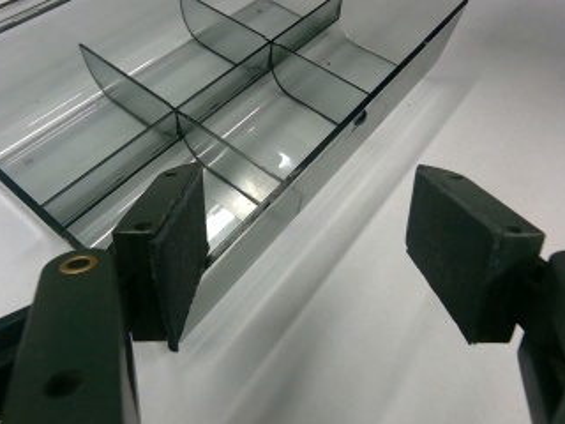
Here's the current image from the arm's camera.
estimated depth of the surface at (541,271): 0.07 m
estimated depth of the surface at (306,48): 0.21 m
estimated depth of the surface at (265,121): 0.18 m
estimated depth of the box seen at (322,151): 0.12 m
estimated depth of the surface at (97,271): 0.06 m
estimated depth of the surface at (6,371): 0.05 m
